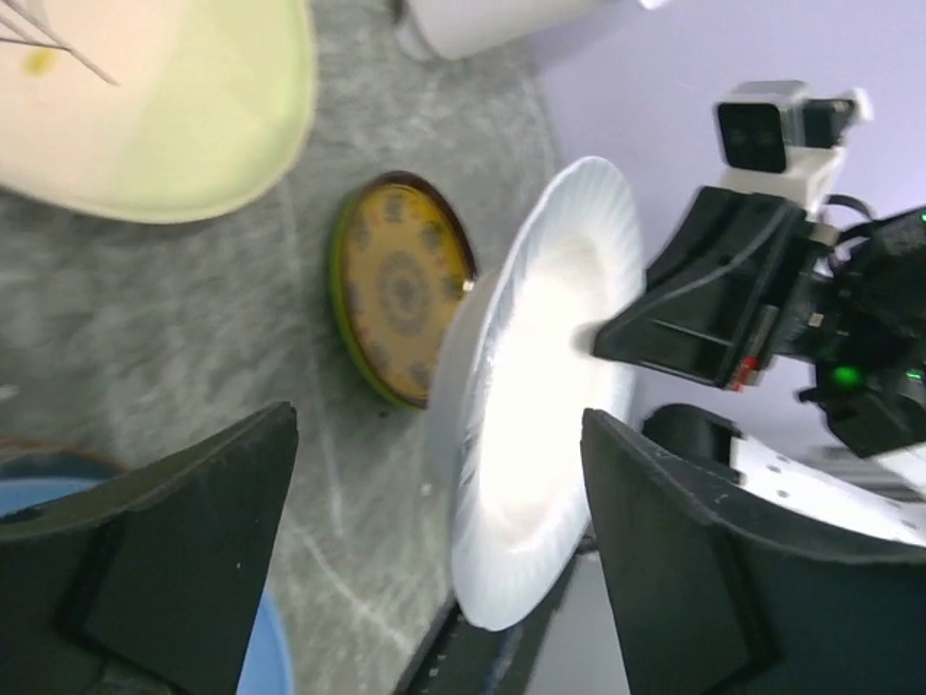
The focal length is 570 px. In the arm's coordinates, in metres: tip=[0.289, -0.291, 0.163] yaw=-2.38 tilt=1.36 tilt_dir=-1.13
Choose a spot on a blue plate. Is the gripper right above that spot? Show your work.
Blue plate: at (268, 666)
Where the gripper would land: (438, 418)
Gap right in the picture ≈ 0.050 m (as if seen from straight overhead; perspective puts the point's pixel left of the landing spot)
Gap up in the picture ≈ -0.082 m
Picture right, in the arm's axes = (cos(yaw), sin(yaw)) = (cos(-2.38), sin(-2.38)) = (-0.724, -0.690)
Picture up, in the arm's axes = (-sin(yaw), cos(yaw)) = (0.690, -0.724)
Move = gap right × picture right + gap up × picture up = 0.050 × (-0.724, -0.690) + (-0.082) × (0.690, -0.724) = (-0.093, 0.025) m
Target = tip + move = (0.289, -0.291) + (-0.093, 0.025) = (0.196, -0.266) m
Length of the move = √((-0.093)² + 0.025²) = 0.096 m
Lined up (within 0.02 m)? 0.096 ≥ 0.02, so no
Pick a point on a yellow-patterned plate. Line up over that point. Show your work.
Yellow-patterned plate: at (402, 264)
Where the gripper would land: (438, 418)
Gap right in the picture ≈ 0.137 m (as if seen from straight overhead; perspective puts the point's pixel left of the landing spot)
Gap up in the picture ≈ 0.138 m
Picture right, in the arm's axes = (cos(yaw), sin(yaw)) = (cos(-2.38), sin(-2.38)) = (-0.724, -0.690)
Picture up, in the arm's axes = (-sin(yaw), cos(yaw)) = (0.690, -0.724)
Move = gap right × picture right + gap up × picture up = 0.137 × (-0.724, -0.690) + 0.138 × (0.690, -0.724) = (-0.004, -0.194) m
Target = tip + move = (0.289, -0.291) + (-0.004, -0.194) = (0.285, -0.485) m
Length of the move = √((-0.004)² + (-0.194)²) = 0.194 m
Lined up to begin with (within 0.02 m)? 0.194 ≥ 0.02, so no
